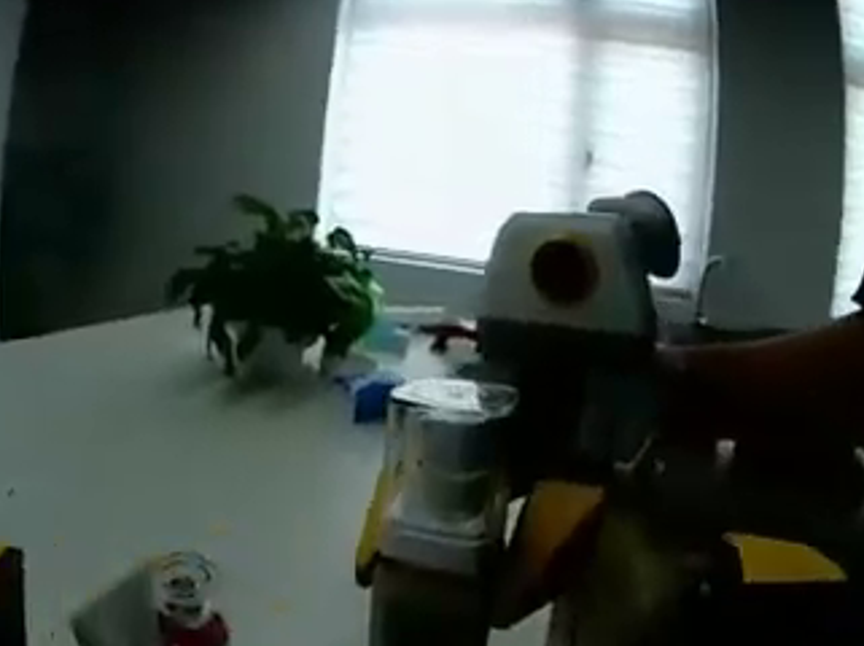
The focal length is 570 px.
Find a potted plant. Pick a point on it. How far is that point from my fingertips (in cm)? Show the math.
Where the fingertips would meet: at (354, 506), depth ≈ 12.4 cm
Potted plant: at (286, 289), depth ≈ 104.9 cm
Ahead = object depth - fingertip depth = 104.9 - 12.4 = 92.5 cm
Right of the fingertips ≈ -14.4 cm
Down from the fingertips ≈ -4.6 cm
Straight-line distance = sqrt(ahead^2 + right^2 + down^2) = sqrt(92.5^2 + (-14.4)^2 + (-4.6)^2) = 93.7 cm
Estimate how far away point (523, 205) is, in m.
2.40
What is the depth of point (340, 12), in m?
2.58
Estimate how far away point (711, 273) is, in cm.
206.8
